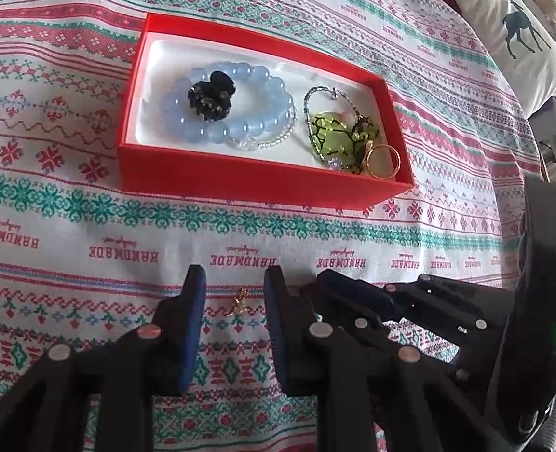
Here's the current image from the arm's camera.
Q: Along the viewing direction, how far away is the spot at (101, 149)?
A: 5.8 inches
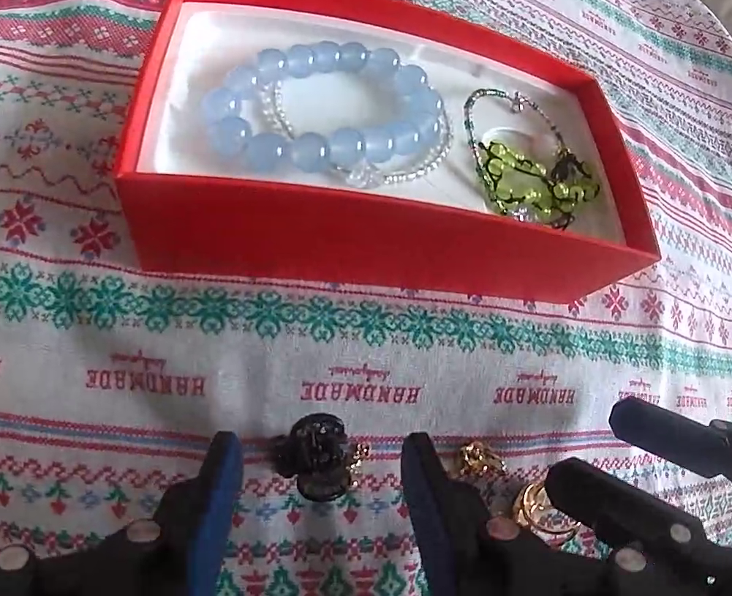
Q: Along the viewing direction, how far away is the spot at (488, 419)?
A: 6.2 inches
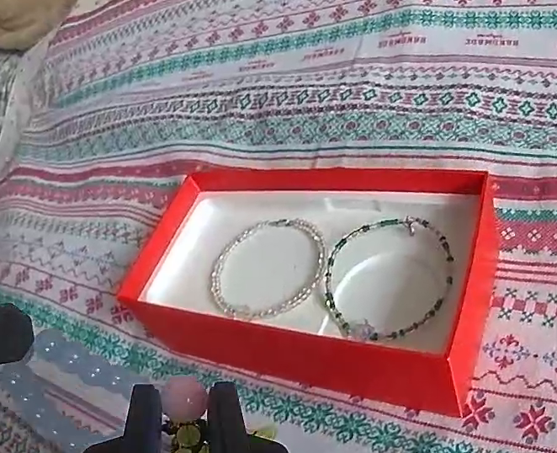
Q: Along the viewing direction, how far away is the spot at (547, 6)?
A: 12.7 inches
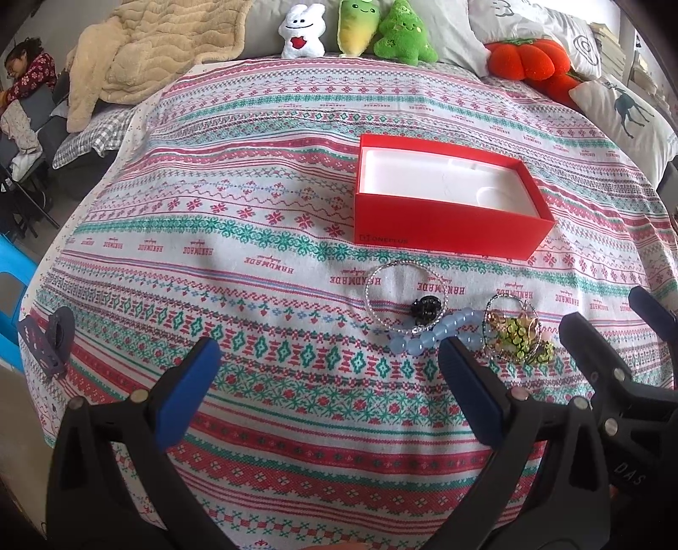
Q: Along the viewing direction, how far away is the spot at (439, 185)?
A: 8.2 inches
